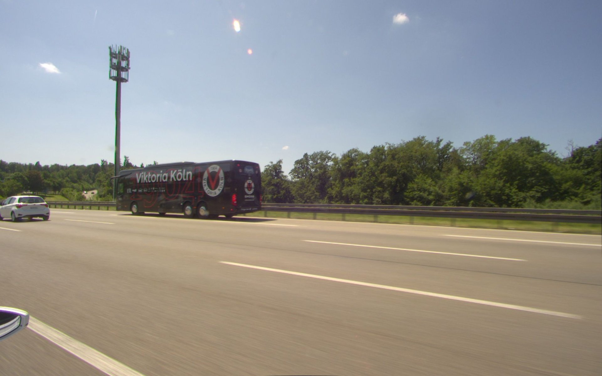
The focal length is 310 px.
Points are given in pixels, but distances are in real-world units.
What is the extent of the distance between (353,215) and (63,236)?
52.9ft

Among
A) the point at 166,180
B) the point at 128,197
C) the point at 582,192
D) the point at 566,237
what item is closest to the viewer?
the point at 566,237

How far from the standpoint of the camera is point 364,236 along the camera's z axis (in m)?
11.4

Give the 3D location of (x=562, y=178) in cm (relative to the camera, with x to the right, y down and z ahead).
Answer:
(5979, -341, 7062)

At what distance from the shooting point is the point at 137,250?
8643 millimetres

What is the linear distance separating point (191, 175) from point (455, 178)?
6845 cm

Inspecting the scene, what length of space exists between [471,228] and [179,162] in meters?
17.7

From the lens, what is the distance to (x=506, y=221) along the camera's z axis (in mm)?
16821

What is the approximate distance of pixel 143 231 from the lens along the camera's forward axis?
1326 centimetres

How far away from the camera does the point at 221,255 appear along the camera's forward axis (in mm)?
7731

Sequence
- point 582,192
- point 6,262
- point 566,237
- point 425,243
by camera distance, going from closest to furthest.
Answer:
point 6,262 → point 425,243 → point 566,237 → point 582,192

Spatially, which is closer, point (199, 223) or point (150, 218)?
point (199, 223)

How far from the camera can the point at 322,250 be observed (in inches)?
332

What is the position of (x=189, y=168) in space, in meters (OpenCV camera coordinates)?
(-7.33, -1.59, 20.10)

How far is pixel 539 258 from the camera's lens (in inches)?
296

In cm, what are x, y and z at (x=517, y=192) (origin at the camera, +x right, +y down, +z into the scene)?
(4799, -30, 6847)

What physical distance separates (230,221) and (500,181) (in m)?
74.4

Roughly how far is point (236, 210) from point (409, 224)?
374 inches

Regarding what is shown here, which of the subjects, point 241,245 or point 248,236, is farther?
point 248,236

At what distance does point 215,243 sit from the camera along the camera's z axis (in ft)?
31.8

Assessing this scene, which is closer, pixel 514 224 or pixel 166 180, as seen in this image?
pixel 514 224

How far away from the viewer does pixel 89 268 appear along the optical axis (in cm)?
655

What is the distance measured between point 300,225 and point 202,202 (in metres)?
7.19
